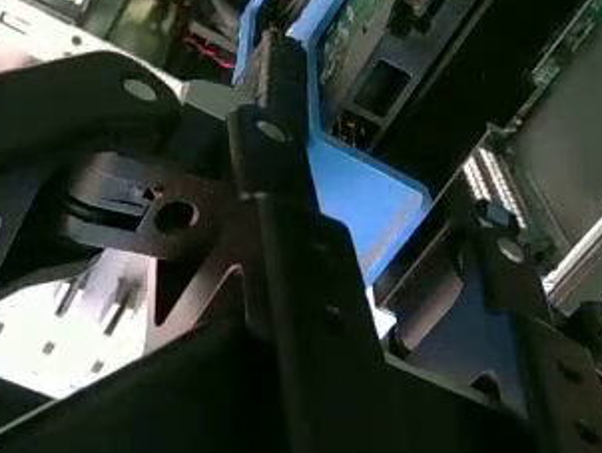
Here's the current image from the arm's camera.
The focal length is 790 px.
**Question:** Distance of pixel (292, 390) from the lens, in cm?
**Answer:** 7.6 cm

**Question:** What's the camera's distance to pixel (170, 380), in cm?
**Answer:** 7.8 cm

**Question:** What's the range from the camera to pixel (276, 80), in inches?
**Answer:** 5.4 in

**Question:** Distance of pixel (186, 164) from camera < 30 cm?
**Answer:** Yes

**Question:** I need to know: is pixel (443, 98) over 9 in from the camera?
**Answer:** No

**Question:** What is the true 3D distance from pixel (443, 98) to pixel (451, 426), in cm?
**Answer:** 6.6 cm

